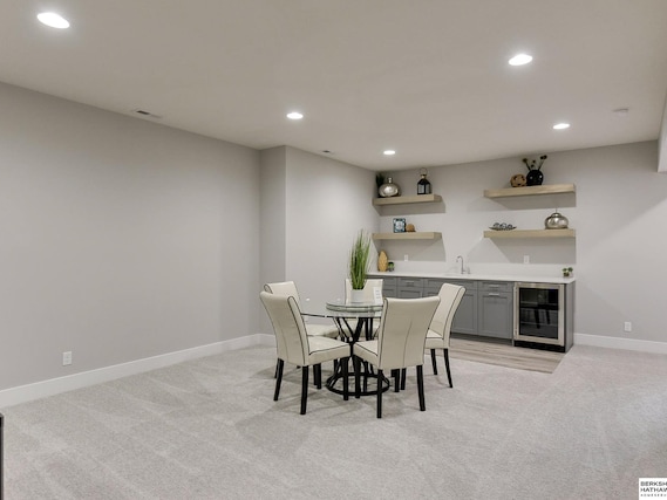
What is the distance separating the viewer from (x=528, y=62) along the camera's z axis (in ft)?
10.0

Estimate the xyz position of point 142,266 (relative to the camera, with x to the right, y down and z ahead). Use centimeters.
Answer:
(-201, 17, 463)

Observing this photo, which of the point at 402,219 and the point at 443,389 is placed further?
the point at 402,219

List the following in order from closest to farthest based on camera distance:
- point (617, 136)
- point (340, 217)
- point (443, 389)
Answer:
point (443, 389) → point (617, 136) → point (340, 217)

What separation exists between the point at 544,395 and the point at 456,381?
0.78m

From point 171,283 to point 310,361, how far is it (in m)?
2.27

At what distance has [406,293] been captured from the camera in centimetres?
654

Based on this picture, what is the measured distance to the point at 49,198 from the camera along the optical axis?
3.92m

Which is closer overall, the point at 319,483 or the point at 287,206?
the point at 319,483

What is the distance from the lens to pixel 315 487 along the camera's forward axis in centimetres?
232

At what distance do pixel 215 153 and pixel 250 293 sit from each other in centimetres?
183

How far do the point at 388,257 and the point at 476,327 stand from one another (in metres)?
2.14

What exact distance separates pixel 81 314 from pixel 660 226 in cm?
652

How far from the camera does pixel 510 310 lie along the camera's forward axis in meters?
5.61

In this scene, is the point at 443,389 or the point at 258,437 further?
the point at 443,389

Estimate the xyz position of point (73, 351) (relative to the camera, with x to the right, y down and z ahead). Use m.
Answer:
(-2.39, 0.94, 4.08)

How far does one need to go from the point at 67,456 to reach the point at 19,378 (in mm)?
1426

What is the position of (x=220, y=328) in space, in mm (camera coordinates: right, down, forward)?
(-1393, 975, 5434)

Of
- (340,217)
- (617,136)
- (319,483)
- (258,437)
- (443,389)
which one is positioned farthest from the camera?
(340,217)

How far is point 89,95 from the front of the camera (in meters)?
3.91

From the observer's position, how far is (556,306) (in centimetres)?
530

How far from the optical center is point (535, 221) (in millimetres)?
6088

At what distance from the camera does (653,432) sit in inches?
115
